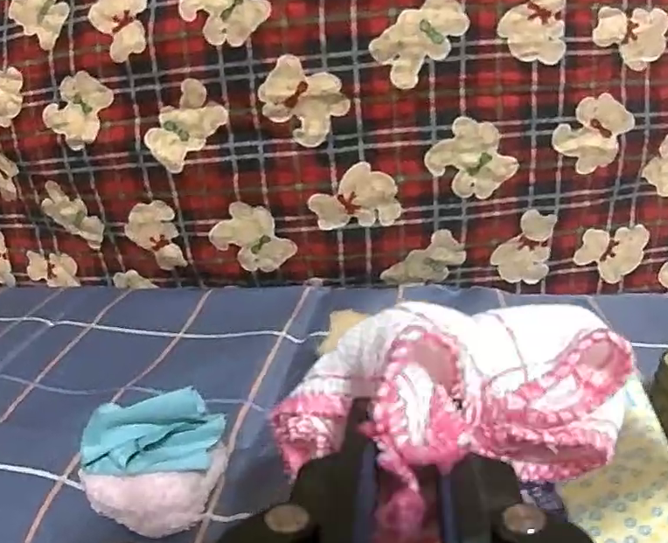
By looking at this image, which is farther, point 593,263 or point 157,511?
point 593,263

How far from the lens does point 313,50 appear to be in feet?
1.283

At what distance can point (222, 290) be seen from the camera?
0.487m

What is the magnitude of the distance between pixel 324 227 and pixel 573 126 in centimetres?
22.9

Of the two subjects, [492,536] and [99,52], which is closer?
[492,536]

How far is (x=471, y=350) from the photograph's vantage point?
0.122 meters

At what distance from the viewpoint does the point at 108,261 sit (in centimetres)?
51.4

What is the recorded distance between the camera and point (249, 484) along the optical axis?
0.856 ft

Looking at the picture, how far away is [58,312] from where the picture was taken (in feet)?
1.517

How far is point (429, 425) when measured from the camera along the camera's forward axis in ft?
0.333

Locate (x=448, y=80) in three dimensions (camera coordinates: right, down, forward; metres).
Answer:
(0.087, -0.152, 0.396)

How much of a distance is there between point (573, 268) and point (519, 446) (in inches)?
15.43

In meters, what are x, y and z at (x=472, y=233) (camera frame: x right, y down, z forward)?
(0.119, -0.034, 0.451)

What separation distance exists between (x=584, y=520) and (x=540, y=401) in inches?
3.15

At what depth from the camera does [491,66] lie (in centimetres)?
38.7

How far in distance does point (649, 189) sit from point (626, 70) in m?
0.117

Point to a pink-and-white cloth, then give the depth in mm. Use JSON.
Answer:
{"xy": [491, 383], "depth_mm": 120}

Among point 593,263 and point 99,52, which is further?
point 593,263
